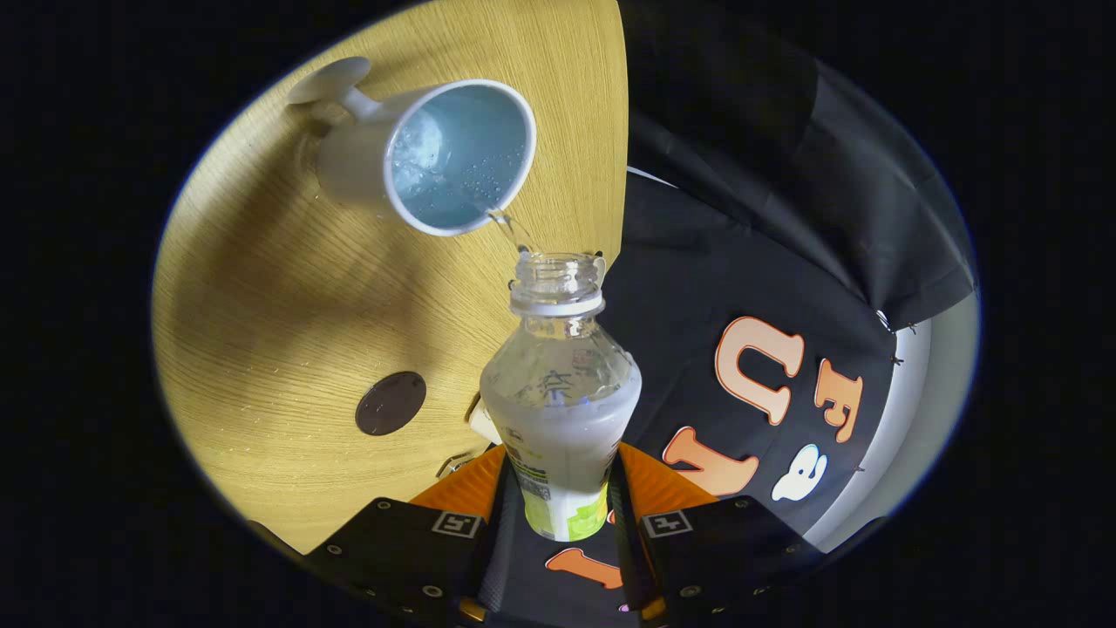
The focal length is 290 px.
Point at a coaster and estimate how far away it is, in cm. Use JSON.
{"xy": [391, 404], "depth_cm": 26.1}
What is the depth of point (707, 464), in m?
0.588
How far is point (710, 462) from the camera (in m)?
0.589
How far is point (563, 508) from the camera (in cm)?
11.3
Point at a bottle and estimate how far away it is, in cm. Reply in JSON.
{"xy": [561, 409], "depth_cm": 8.1}
